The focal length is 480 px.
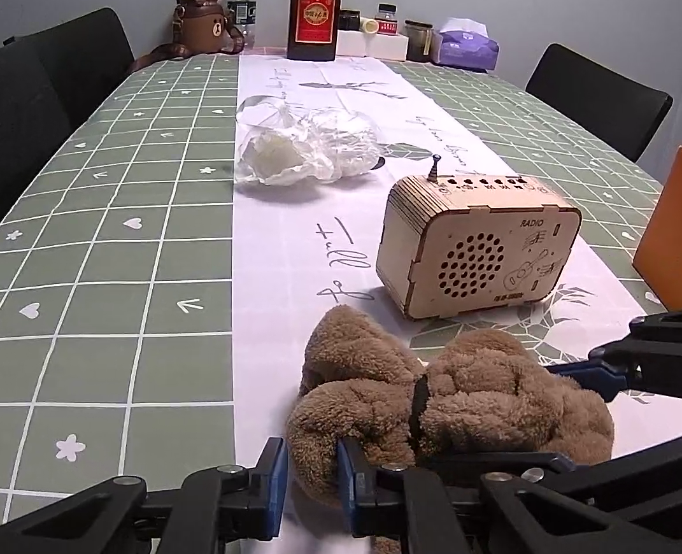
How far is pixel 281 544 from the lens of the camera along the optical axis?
0.501ft

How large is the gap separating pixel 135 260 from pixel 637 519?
0.958 ft

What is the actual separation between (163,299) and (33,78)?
15.11 inches

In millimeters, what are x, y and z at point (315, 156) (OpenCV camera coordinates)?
(-19, -92, 355)

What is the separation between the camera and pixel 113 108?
0.553m

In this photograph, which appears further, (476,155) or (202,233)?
(476,155)

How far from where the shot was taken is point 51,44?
1.610 feet

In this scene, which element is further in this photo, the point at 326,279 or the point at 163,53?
the point at 163,53

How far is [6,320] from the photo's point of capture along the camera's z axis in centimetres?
22.6

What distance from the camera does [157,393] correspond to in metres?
0.202

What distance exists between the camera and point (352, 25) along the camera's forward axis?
0.940 metres

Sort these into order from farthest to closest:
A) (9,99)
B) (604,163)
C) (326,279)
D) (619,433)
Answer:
1. (604,163)
2. (9,99)
3. (326,279)
4. (619,433)

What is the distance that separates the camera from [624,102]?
716 millimetres

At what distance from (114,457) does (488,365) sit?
15.3cm

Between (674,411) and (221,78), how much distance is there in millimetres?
732

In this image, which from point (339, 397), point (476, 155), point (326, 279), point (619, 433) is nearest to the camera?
point (339, 397)

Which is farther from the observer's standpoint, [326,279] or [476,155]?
[476,155]

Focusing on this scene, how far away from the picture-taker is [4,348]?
0.209 metres

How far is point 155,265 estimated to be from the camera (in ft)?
0.926

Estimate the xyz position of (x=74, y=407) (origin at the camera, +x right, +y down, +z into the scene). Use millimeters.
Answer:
(-123, 57, 188)

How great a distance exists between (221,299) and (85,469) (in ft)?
0.404

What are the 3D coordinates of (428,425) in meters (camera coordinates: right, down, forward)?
(0.029, 0.047, 0.145)

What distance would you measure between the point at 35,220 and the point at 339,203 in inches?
9.56
